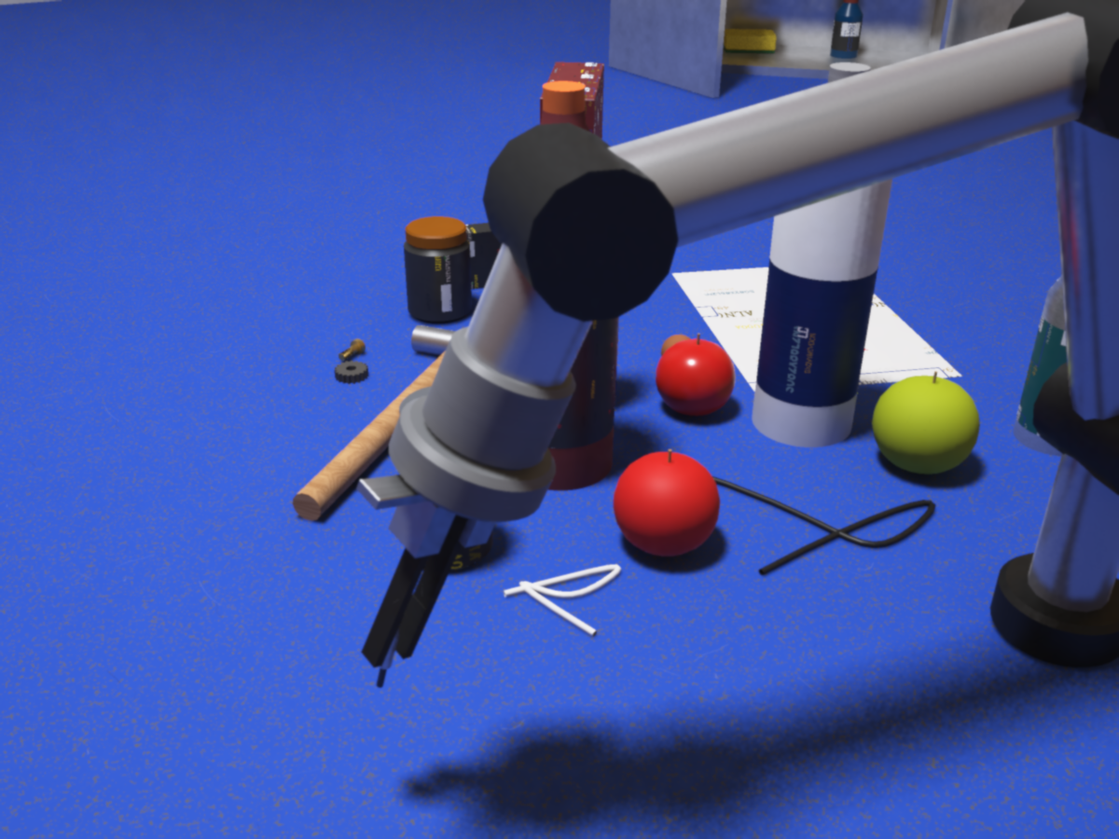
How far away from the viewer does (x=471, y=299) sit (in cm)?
116.8

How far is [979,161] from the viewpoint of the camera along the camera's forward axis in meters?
1.681

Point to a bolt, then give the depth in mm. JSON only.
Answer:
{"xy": [353, 349], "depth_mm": 1079}

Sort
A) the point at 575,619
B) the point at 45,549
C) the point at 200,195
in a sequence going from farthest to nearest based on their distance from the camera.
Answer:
the point at 200,195 > the point at 45,549 > the point at 575,619

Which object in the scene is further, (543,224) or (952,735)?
(952,735)

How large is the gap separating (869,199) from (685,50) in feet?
4.264

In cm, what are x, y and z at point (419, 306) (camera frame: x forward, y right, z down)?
(114.4, -14.7, -11.9)

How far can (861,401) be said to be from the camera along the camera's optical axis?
101.6cm

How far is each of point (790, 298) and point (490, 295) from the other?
0.469 meters

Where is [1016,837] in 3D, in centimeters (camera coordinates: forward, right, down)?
(59.2, 24.8, 22.7)

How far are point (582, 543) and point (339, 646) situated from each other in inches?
7.82

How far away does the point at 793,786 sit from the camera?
24.48 inches

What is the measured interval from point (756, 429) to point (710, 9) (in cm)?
123.0

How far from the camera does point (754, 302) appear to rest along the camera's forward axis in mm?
1210

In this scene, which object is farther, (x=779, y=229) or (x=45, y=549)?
(x=779, y=229)

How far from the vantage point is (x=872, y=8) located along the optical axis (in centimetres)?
228.5

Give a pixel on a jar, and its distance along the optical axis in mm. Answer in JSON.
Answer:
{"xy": [437, 269], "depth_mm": 1118}

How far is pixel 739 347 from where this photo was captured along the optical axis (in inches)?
43.77

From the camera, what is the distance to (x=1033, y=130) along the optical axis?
1.691 feet
